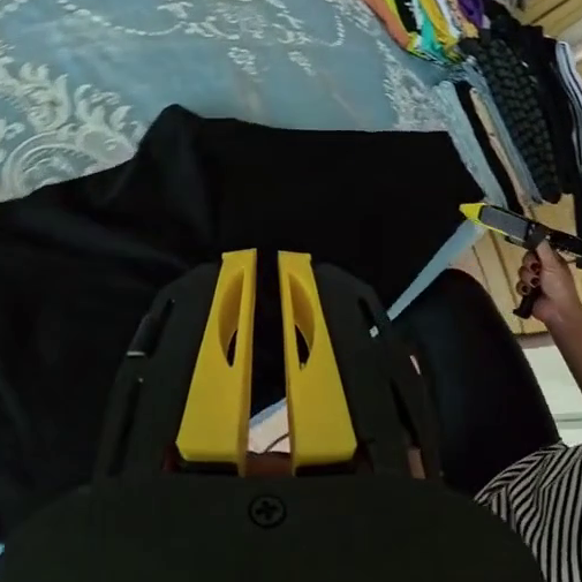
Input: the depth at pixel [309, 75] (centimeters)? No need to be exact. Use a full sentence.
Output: Pixel [309, 75] has a depth from the camera of 42 centimeters.
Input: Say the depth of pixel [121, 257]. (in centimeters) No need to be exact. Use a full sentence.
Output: Measured from the camera, pixel [121, 257] is 22 centimeters away.
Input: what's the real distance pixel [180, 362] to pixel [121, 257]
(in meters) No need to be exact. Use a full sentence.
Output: The estimated distance from pixel [121, 257] to pixel [180, 362] is 0.18 meters.
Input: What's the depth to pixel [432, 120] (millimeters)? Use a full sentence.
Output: Pixel [432, 120] has a depth from the camera of 608 millimeters.
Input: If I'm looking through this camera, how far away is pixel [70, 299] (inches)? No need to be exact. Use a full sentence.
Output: Pixel [70, 299] sits 8 inches from the camera.
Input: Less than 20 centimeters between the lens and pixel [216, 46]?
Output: No.
